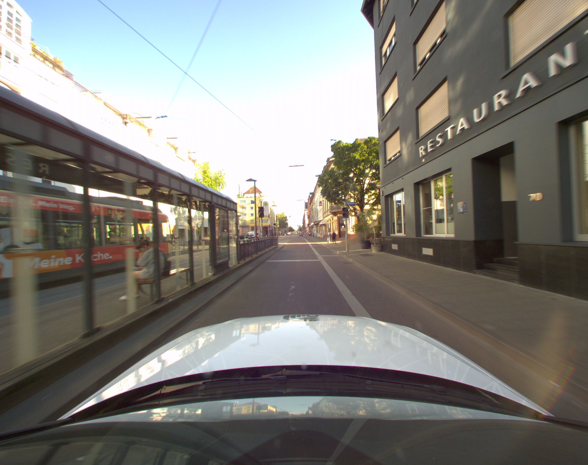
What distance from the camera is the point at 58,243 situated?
23.9 feet

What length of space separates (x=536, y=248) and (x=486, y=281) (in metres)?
1.20

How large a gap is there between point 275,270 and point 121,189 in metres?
5.46

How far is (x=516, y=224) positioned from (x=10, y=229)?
519 inches

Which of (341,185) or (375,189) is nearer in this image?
(375,189)

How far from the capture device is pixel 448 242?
7.54 metres

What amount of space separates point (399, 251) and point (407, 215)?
2.01 metres

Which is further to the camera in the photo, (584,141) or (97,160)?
(584,141)

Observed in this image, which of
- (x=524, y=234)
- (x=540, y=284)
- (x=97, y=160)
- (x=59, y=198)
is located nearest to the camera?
(x=97, y=160)

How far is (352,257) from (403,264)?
11.6ft

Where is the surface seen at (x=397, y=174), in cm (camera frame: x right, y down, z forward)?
(509, -283, 1126)

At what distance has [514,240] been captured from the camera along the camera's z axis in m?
5.20

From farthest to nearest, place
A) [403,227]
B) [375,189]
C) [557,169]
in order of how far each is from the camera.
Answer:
[375,189] > [403,227] > [557,169]

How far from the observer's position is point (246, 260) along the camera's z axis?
32.3 ft

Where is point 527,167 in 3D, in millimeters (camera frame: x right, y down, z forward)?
(5073, -1397, 4877)

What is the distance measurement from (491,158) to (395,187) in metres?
5.00

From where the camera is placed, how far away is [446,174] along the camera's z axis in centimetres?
801

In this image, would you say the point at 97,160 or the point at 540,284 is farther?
the point at 540,284

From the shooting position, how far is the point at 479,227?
6491 mm

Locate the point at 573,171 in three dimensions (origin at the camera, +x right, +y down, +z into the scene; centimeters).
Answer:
(563, -120, 450)

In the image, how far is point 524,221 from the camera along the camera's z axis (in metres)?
5.00

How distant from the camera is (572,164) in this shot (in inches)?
177

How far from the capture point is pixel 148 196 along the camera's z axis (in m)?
5.71
